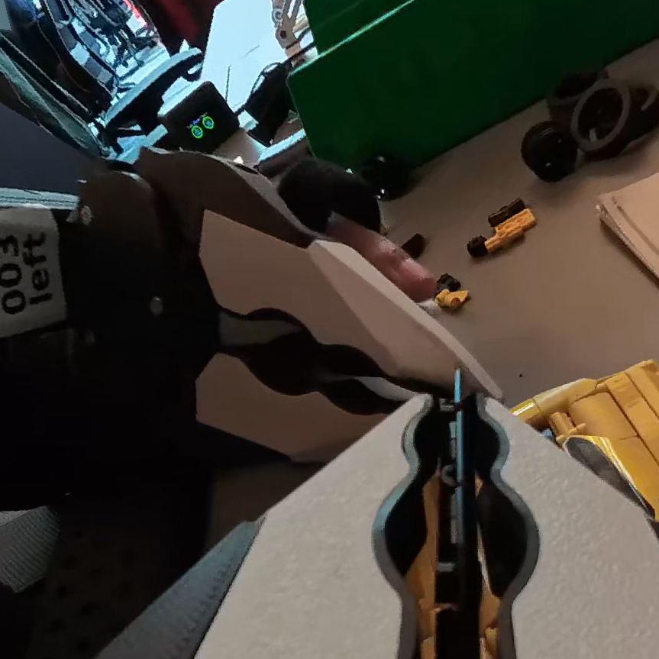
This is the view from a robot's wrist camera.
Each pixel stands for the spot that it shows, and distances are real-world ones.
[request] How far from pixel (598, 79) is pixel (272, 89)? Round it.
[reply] 46 centimetres
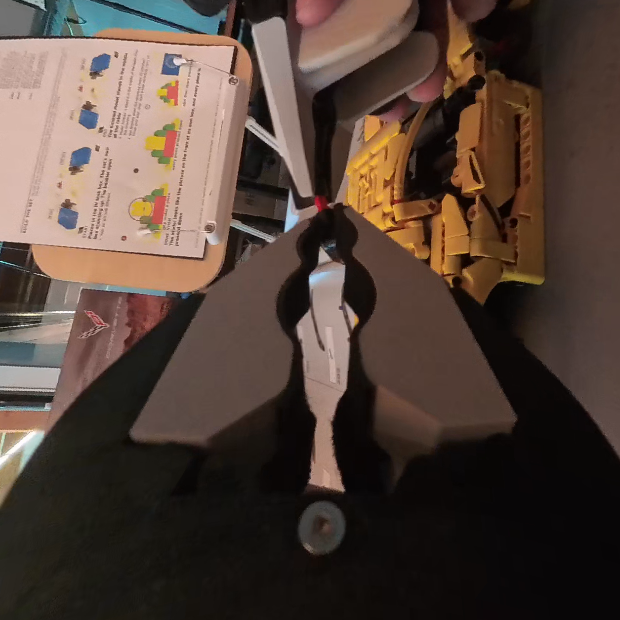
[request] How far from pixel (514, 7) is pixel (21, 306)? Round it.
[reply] 473 centimetres
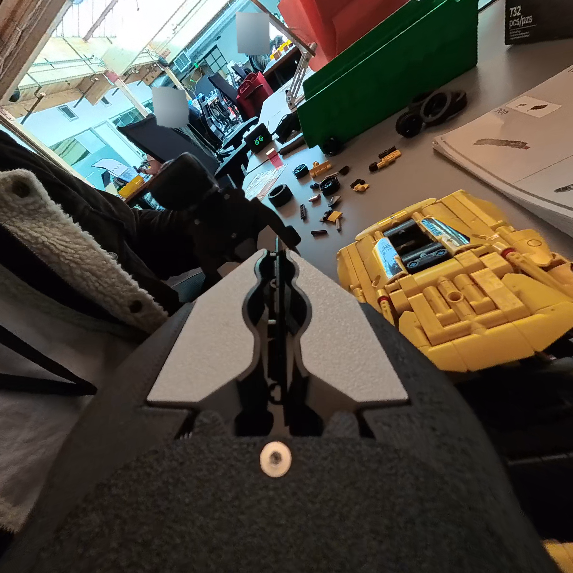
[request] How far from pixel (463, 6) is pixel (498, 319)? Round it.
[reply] 48 centimetres
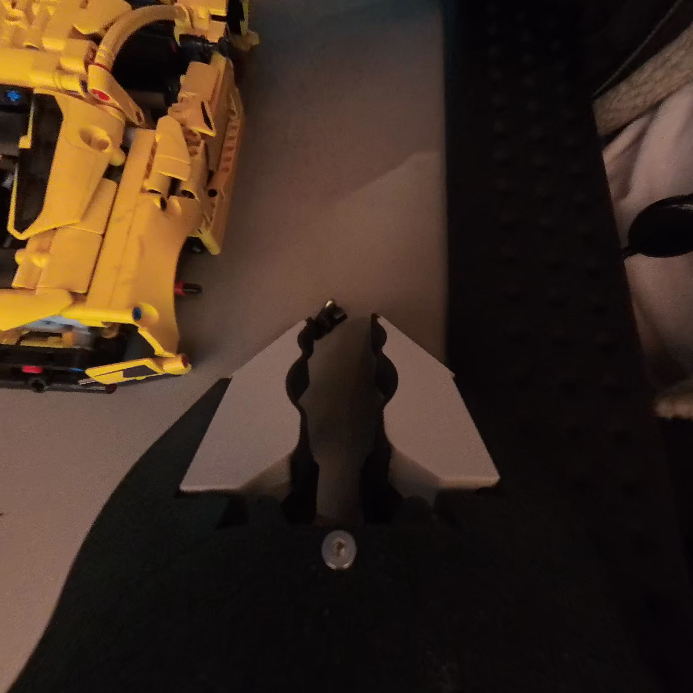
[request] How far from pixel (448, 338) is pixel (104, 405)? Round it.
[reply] 18 centimetres
